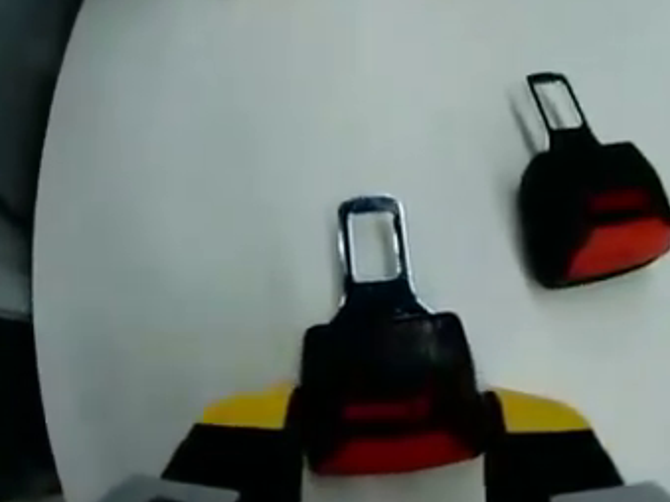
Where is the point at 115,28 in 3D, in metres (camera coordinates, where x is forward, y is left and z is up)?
(0.210, 0.142, 0.134)

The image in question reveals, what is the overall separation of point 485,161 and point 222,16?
16.0 cm

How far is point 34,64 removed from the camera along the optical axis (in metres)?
0.211

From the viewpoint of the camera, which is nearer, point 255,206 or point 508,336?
point 508,336

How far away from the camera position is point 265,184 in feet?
0.530

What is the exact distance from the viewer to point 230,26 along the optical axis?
19.4 centimetres

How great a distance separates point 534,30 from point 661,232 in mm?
124

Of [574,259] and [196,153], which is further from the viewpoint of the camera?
[196,153]

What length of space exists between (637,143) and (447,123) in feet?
0.300

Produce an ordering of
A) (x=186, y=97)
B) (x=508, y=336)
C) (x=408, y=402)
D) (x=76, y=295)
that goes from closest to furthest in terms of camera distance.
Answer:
(x=408, y=402), (x=508, y=336), (x=76, y=295), (x=186, y=97)

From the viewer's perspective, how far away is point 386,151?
160 millimetres

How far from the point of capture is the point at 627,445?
0.114 m

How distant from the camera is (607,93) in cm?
15.8

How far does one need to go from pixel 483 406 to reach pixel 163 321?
11.6cm

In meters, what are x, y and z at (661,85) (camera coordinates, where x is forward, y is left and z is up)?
(0.156, -0.169, 0.083)

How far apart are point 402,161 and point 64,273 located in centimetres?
15.6

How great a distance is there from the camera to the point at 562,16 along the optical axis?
0.176 meters

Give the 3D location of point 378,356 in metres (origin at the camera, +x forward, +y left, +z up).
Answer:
(0.118, -0.012, -0.031)

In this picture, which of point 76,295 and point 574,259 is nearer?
point 574,259

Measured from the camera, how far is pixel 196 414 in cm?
13.7

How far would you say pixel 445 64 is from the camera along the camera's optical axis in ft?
0.562

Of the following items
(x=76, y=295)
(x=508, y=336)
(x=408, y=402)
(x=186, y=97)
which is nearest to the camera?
(x=408, y=402)

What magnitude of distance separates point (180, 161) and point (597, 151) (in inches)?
6.55
